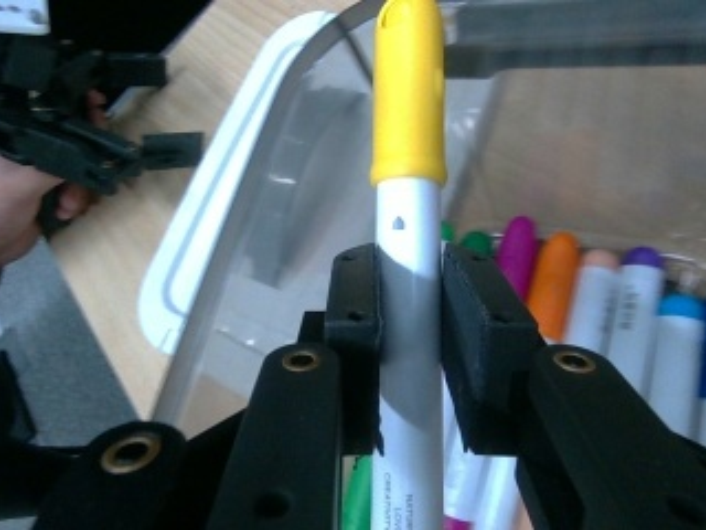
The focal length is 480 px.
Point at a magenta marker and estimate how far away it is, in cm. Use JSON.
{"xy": [515, 257], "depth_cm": 20.6}
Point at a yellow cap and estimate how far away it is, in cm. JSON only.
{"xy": [409, 155], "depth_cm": 9.3}
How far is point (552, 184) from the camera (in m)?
0.232
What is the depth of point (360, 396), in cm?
7.5
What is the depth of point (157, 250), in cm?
32.5
